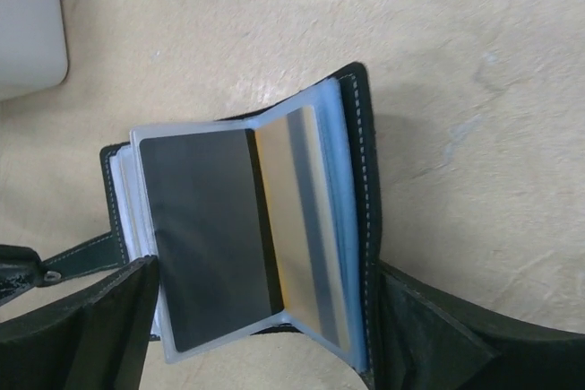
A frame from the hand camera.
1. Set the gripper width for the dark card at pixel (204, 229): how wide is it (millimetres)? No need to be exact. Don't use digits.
Forty-three millimetres
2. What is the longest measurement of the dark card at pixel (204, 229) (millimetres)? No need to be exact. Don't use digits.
Seventy-seven millimetres
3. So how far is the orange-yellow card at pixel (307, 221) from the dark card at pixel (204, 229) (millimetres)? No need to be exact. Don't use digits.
Forty-one millimetres
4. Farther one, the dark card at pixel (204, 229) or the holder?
The dark card
